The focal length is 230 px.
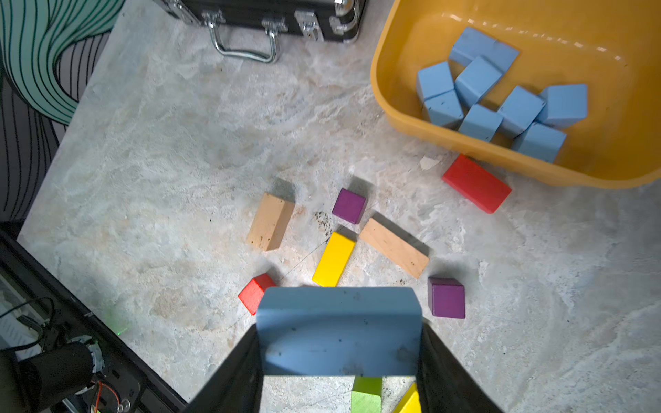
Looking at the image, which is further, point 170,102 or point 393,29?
point 170,102

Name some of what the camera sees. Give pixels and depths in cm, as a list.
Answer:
- blue bar (338,321): 8.1 cm

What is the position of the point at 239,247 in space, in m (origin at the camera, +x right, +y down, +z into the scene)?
(-0.127, 0.053, 0.304)

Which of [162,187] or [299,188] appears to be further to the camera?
[162,187]

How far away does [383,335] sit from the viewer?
0.08 m

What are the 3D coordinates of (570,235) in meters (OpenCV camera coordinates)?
(0.236, 0.029, 0.233)

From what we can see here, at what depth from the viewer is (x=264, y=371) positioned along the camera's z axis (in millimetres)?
87

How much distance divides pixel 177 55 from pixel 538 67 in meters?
0.48

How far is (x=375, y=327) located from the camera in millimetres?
82

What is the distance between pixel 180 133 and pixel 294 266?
0.25 m

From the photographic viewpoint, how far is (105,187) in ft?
1.18

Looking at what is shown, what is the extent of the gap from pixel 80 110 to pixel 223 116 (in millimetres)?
278

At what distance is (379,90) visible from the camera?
8.63 inches

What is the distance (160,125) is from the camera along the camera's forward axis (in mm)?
349

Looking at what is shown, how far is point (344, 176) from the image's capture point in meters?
0.28

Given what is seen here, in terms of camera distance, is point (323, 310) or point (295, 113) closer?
point (323, 310)

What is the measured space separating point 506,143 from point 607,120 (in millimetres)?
94

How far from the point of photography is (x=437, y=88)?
240 millimetres
